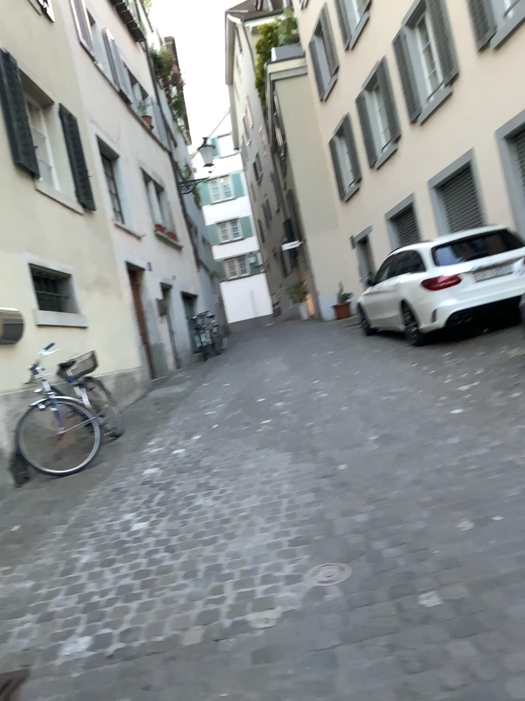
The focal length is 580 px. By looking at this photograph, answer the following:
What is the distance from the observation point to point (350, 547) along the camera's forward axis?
8.57 ft

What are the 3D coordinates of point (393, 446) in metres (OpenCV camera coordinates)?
(0.88, 0.68, 3.87)

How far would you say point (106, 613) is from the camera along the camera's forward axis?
2.50m

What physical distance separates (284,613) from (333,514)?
0.85 meters

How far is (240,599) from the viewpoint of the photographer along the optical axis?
2.37m

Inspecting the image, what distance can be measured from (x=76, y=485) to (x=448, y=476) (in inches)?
110

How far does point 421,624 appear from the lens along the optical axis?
6.50 feet

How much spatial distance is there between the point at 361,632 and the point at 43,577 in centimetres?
176

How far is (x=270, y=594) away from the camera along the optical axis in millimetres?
2363

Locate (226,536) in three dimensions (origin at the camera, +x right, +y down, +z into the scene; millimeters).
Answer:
(-176, 993, 2996)

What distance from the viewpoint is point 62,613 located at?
259cm

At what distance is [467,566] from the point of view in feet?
7.41

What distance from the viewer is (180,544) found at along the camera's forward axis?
301cm

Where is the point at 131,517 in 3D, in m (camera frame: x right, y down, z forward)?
(-0.79, 1.06, 3.55)

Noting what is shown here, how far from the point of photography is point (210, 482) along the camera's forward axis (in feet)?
12.9
